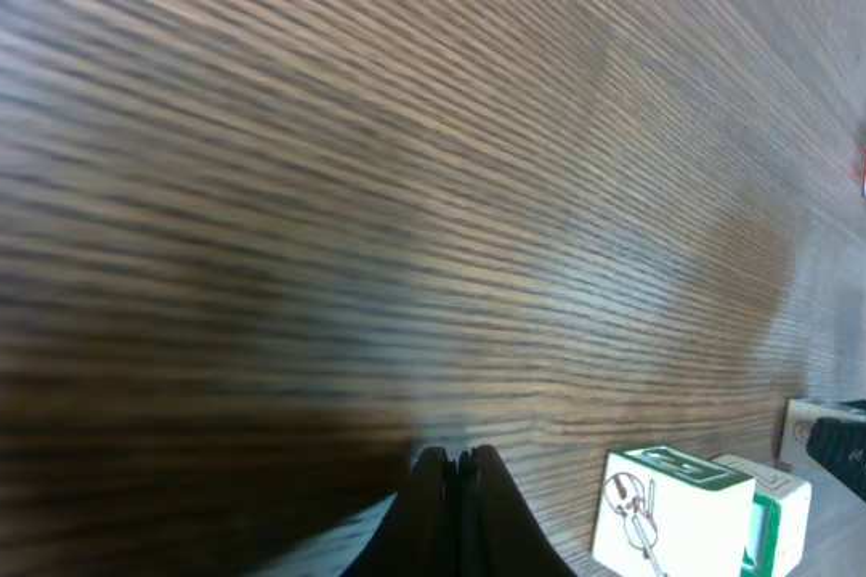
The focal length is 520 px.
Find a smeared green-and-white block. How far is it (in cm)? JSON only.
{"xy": [674, 510], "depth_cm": 12.8}
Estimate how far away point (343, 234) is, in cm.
8.5
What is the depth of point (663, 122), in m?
0.144
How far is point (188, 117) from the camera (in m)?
0.068
